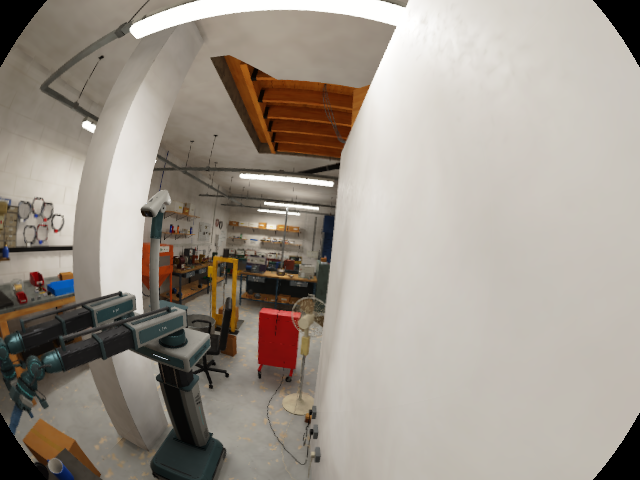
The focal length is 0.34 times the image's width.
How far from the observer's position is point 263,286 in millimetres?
6073

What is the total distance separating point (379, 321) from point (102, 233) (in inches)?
55.84

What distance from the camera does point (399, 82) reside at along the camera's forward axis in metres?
0.453

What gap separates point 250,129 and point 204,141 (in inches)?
41.59

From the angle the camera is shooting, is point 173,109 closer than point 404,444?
No

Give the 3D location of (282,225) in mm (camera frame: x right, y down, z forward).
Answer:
(-1518, -587, 8769)

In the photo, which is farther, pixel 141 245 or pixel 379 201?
pixel 141 245

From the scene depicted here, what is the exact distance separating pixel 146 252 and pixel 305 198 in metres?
6.479

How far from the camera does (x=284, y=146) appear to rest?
406.9 cm

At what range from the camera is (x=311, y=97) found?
2.385 metres

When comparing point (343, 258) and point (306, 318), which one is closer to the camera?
point (343, 258)

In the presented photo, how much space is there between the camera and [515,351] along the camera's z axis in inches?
4.91

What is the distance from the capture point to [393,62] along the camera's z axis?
484 millimetres

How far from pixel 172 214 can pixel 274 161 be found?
2.714m

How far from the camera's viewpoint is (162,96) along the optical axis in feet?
3.427

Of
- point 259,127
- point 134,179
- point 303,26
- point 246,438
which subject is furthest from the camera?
point 259,127

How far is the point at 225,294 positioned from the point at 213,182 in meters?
3.834

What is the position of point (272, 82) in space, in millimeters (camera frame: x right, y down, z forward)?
(-603, -2001, 2239)

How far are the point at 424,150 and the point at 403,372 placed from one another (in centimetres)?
40.8

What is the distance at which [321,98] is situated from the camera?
7.852 ft

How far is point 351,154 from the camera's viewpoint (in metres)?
1.128

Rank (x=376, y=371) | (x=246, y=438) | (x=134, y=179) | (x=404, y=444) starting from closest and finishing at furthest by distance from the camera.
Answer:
1. (x=404, y=444)
2. (x=376, y=371)
3. (x=134, y=179)
4. (x=246, y=438)

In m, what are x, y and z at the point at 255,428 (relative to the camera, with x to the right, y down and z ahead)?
(-0.628, 1.835, 1.509)
